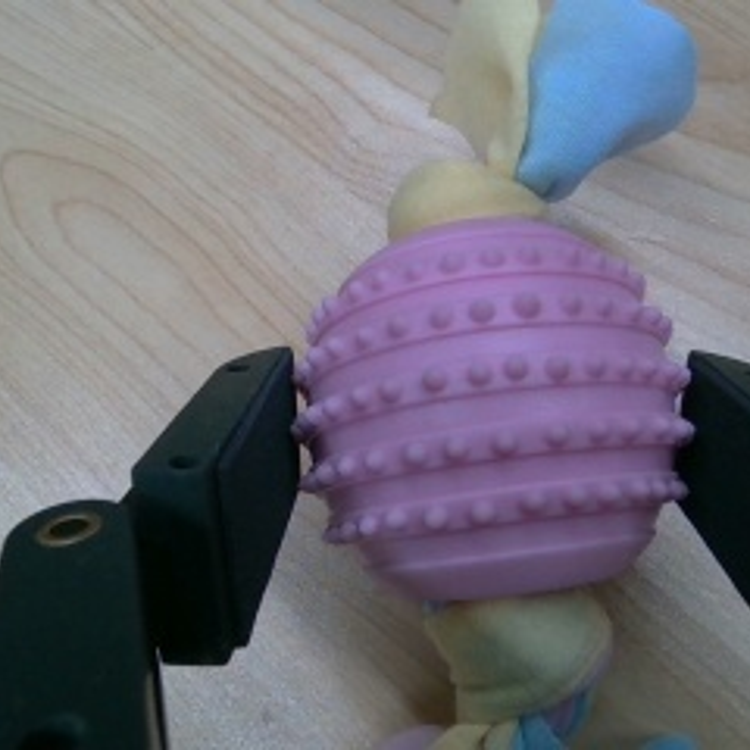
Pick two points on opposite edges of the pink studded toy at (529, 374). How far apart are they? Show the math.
Real span ≈ 4.8 cm
Edges: (298, 372), (685, 376)
Span in the image = √((685 - 298)² + (376 - 372)²) = 387 px
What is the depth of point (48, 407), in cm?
13.8
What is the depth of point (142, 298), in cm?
14.5
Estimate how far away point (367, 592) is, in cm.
12.1
